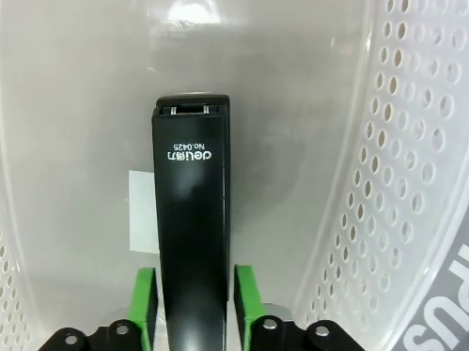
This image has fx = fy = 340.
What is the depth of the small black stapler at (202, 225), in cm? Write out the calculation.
Real span: about 2.7 cm
Edges: (157, 225), (229, 225)
Span in the image = 229 - 157 = 72 px
Depth = focal length * real span / span in the image = 340 * 2.7 / 72 = 12.8 cm
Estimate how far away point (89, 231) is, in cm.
18.8
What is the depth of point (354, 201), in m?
0.154
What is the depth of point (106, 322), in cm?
22.1
